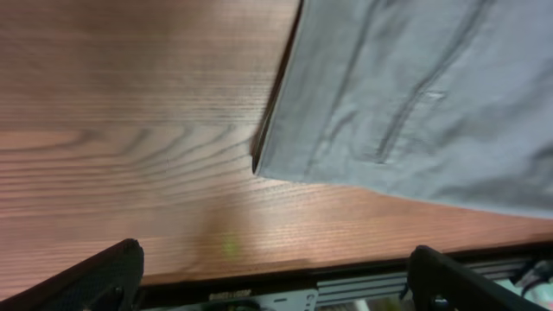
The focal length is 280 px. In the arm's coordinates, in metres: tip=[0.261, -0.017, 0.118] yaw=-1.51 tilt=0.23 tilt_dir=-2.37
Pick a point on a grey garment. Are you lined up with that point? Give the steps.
Grey garment: pixel (411, 116)
Going straight down, the gripper lands at: (250, 97)
Offset right in the image: about 0.131 m
Offset up in the image: about -0.023 m
Image right, in the arm's axes = (cos(yaw), sin(yaw)) = (cos(-1.51), sin(-1.51)) = (0.061, -0.998)
Image up, in the arm's axes = (-sin(yaw), cos(yaw)) = (0.998, 0.061)
Move = offset right * image right + offset up * image up = 0.131 * (0.061, -0.998) + (-0.023) * (0.998, 0.061) = (-0.015, -0.132) m
Target = tip + move = (0.261, -0.017) + (-0.015, -0.132) = (0.246, -0.149) m
Length of the move = sqrt((-0.015)^2 + (-0.132)^2) = 0.133 m
Lined up (within 0.02 m)? 0.133 >= 0.02, so no
